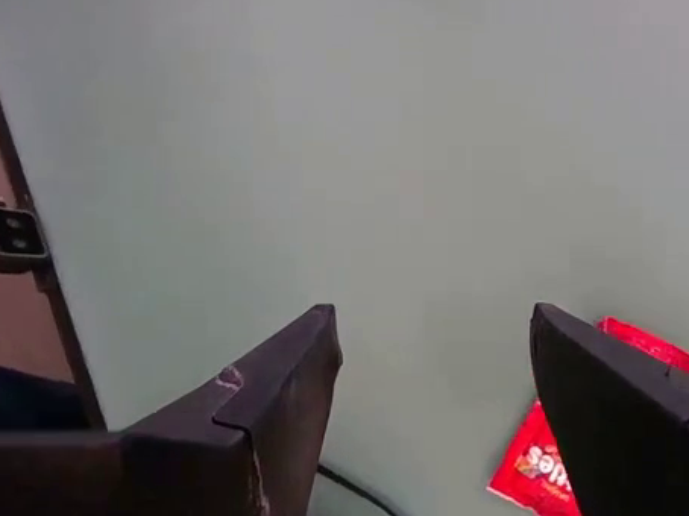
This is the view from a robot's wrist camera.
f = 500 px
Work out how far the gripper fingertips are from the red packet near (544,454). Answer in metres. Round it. around 0.26 m
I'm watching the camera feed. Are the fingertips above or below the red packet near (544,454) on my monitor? above
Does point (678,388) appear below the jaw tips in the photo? yes
